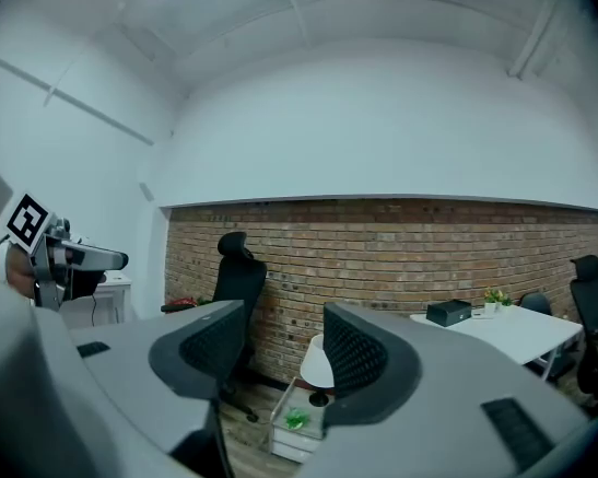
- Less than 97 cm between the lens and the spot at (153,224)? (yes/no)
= no
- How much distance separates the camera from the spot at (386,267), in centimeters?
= 96.6
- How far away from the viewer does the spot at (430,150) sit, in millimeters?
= 802
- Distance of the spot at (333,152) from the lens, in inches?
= 38.1
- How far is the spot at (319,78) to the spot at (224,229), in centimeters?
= 155.5
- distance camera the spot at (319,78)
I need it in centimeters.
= 104.9
